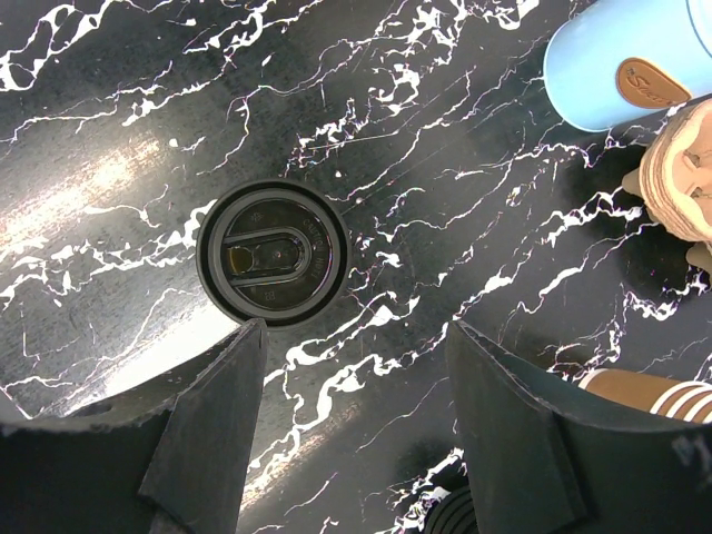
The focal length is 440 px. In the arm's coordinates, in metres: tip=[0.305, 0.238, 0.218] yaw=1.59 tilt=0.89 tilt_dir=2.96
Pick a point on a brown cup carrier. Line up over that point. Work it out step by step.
Brown cup carrier: at (675, 194)
Spot straight below the gripper: (314, 306)
Gap right in the picture ≈ 0.302 m
Gap up in the picture ≈ 0.081 m
Picture right, in the arm's axes = (cos(yaw), sin(yaw)) = (cos(1.59), sin(1.59)) = (-0.019, 1.000)
Picture up, in the arm's axes = (-sin(yaw), cos(yaw)) = (-1.000, -0.019)
Move = gap right × picture right + gap up × picture up = 0.302 × (-0.019, 1.000) + 0.081 × (-1.000, -0.019) = (-0.087, 0.300) m
Goal = tip + move = (0.305, 0.238) + (-0.087, 0.300) = (0.218, 0.538) m
Distance to move = √((-0.087)² + 0.300²) = 0.312 m
Lined up to begin with (within 0.02 m)? 0.312 ≥ 0.02, so no
